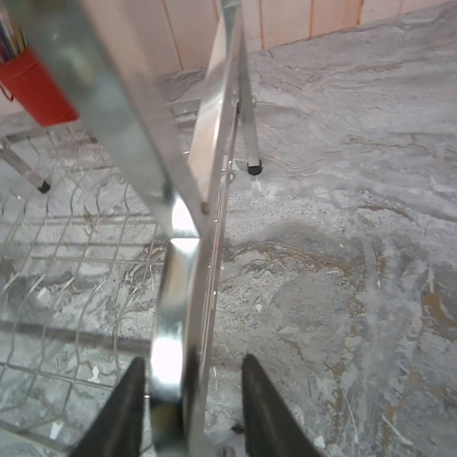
How far are the gripper fingertips from the dish rack located at x=59, y=280? Answer: Roughly 0.249 meters
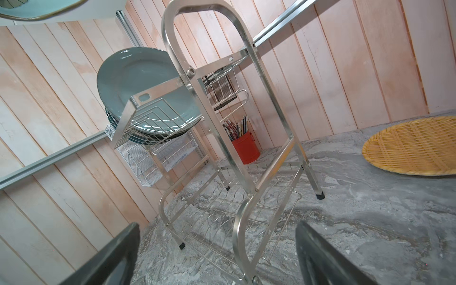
How far are the gripper fingertips from the grey-blue plate located at x=136, y=68? Answer: Roughly 0.367 meters
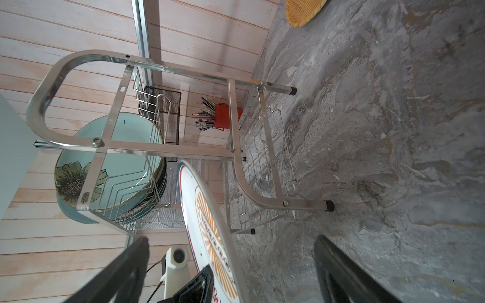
How far are the gripper fingertips from the flower located at x=69, y=175? Answer: Roughly 0.378 meters
